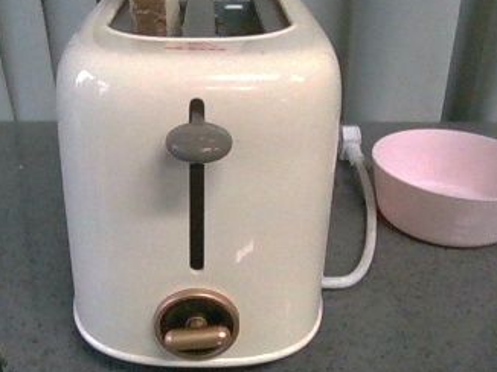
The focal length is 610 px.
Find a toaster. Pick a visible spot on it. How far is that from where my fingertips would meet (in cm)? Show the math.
Where the fingertips would meet: pixel (251, 328), depth ≈ 10.2 cm
Toaster: pixel (198, 133), depth ≈ 22.2 cm
Forward = object depth − fingertip depth = 22.2 − 10.2 = 12.0 cm
Right of the fingertips ≈ -0.7 cm
Down from the fingertips ≈ -4.9 cm
Straight-line distance = √(forward² + right² + down²) = √(12.0² + (-0.7)² + (-4.9)²) = 13.0 cm
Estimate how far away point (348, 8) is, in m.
0.60
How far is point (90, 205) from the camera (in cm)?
26.3
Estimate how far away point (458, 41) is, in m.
0.60
